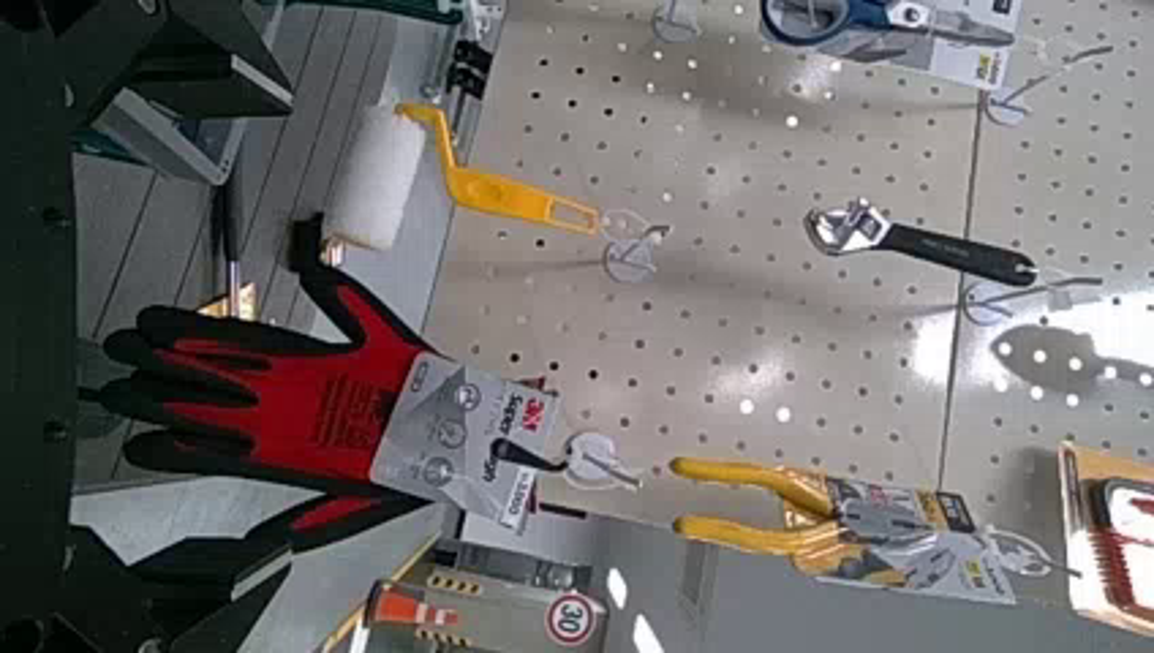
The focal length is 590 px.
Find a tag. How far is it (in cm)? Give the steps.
Position in the image: (464, 409)
Opposite edges: (445, 500), (488, 374)
Span in the image = √((488 - 445)² + (500 - 374)²) = 133 px
True span ≈ 7.2 cm
Depth = focal length × true span / span in the image = 590 × 7.2 / 133 = 31.9 cm
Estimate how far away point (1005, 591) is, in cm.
33.5
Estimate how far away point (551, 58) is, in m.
0.463
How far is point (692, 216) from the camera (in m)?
0.452
